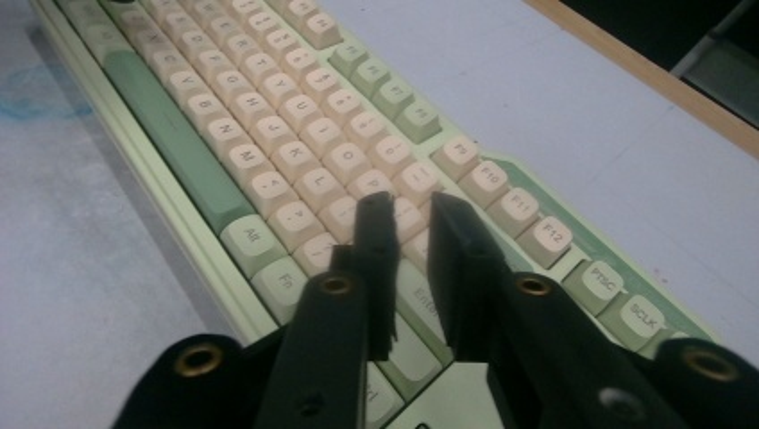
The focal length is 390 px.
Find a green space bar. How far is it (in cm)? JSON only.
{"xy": [222, 204], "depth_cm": 15.6}
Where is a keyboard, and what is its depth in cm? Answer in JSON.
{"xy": [267, 124], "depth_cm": 18.2}
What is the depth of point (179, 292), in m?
0.16
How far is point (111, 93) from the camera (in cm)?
18.5
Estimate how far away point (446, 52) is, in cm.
30.4
